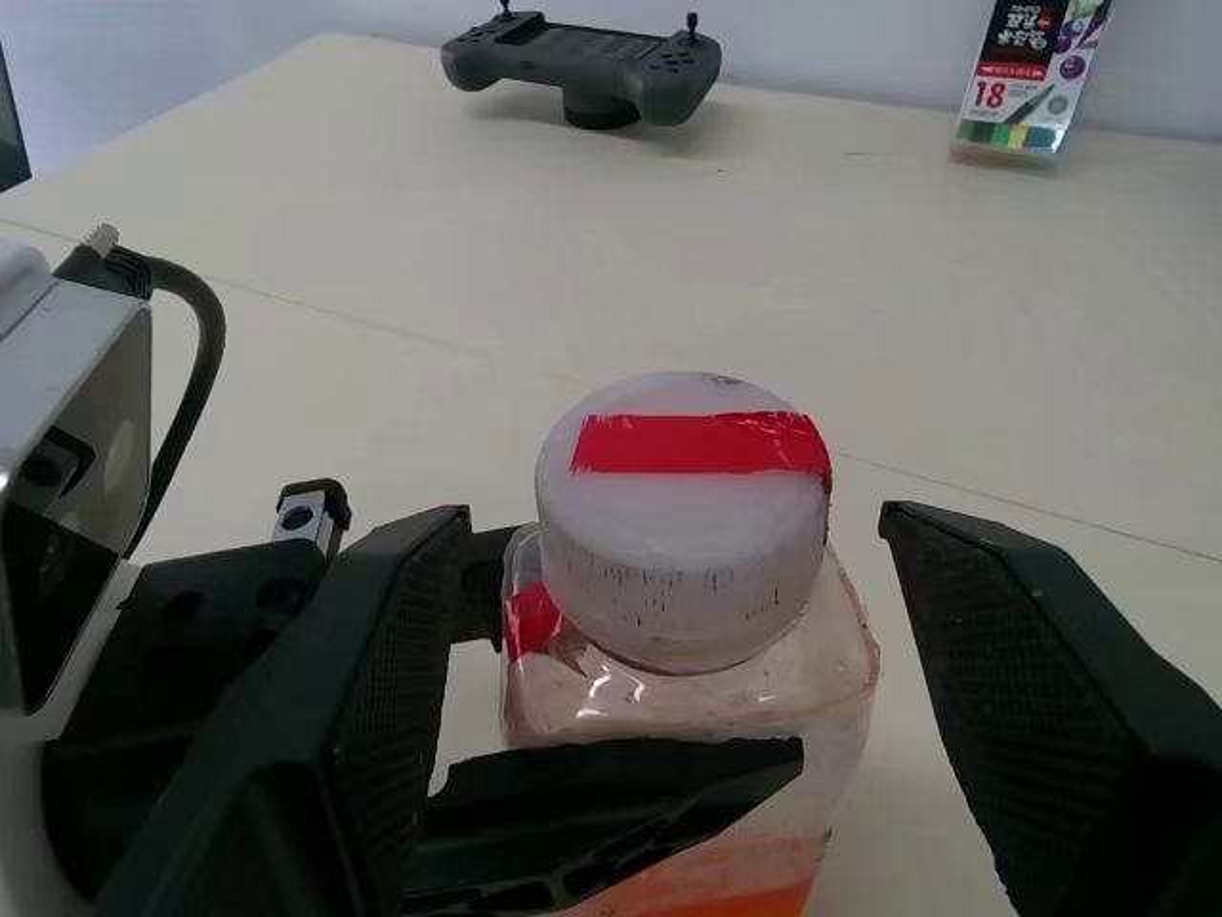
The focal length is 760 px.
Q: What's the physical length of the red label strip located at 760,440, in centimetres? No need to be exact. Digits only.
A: 3
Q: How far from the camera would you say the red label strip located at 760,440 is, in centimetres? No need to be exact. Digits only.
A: 10
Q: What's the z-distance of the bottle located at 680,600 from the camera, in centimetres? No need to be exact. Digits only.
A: 9
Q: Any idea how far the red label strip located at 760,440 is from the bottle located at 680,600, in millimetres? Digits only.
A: 23
